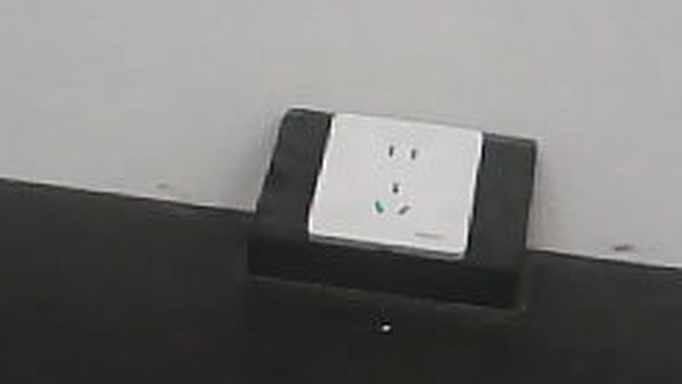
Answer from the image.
how wide would u say the wall socket located at 396,176 is
Measure in inches.
Answer:
about 3.4 inches
What's the distance to the wall socket located at 396,176 from the camera position in inches?
Answer:
about 29.6 inches
